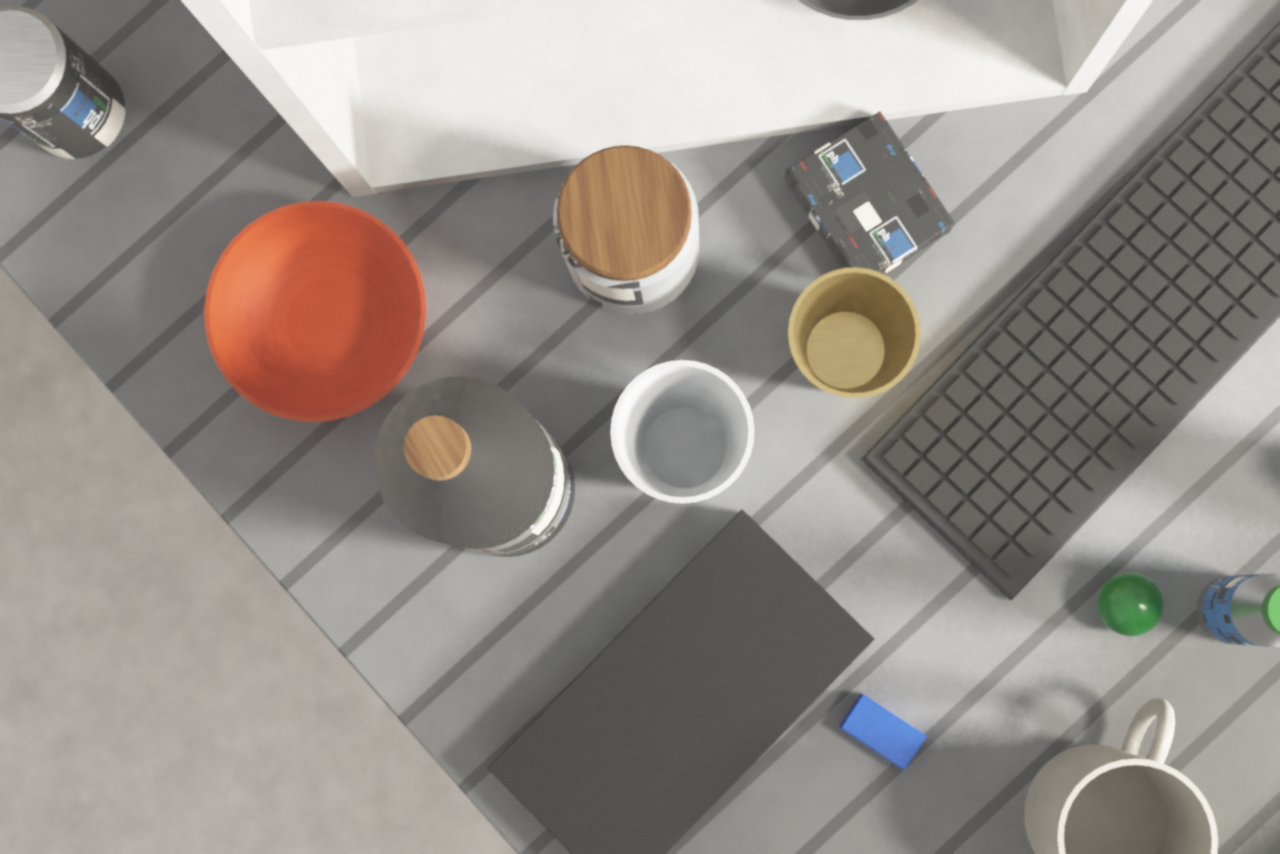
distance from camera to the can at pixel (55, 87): 110 centimeters
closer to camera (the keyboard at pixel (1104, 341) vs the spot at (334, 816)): the keyboard at pixel (1104, 341)
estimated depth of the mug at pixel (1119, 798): 115 centimeters
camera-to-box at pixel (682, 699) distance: 113 centimeters
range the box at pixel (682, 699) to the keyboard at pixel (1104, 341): 35 centimeters
